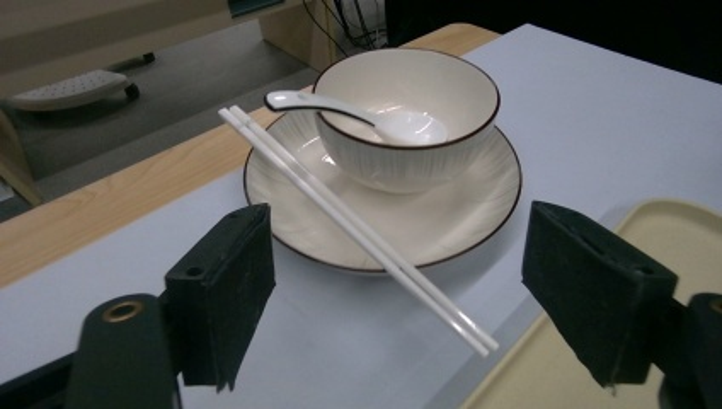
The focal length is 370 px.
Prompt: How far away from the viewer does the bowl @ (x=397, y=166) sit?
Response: Approximately 19.5 centimeters.

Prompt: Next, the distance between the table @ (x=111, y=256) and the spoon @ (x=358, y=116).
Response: Approximately 18.0 centimeters.

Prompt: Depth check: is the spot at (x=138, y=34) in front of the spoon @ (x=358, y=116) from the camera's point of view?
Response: No.

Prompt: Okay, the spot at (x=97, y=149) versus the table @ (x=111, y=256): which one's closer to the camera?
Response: The nearer one is the table @ (x=111, y=256).

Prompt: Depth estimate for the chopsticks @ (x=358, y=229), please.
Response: The chopsticks @ (x=358, y=229) sits about 19.3 centimeters away.

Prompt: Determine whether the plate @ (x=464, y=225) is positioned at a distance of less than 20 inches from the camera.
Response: Yes.

